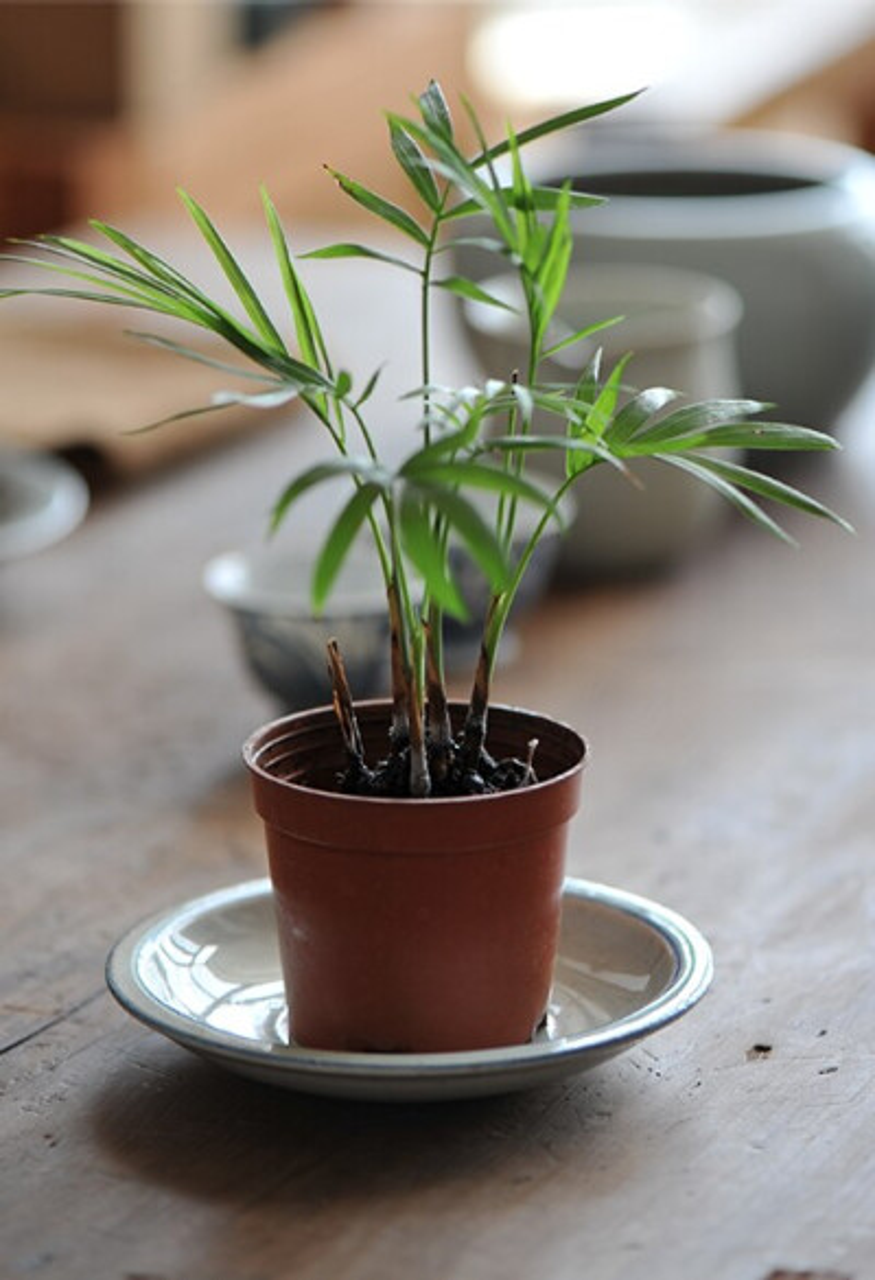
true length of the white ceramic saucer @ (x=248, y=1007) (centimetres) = 15
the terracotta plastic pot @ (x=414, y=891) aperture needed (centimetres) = 9
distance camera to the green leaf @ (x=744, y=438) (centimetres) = 73
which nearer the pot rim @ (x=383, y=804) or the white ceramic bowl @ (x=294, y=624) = pot rim
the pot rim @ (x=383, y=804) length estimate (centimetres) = 8
